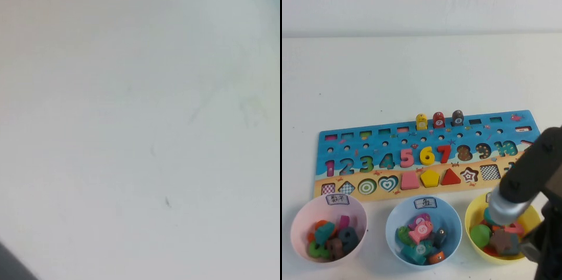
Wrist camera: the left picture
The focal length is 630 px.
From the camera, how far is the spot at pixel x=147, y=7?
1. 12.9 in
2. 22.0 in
1
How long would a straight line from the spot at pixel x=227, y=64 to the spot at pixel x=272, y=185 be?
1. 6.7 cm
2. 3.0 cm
1
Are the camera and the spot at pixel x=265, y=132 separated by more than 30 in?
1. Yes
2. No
2
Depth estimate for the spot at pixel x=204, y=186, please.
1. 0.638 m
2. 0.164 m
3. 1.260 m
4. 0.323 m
4
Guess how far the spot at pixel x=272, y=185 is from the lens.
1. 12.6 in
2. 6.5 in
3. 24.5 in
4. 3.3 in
1
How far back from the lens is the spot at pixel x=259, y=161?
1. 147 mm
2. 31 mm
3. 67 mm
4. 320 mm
4
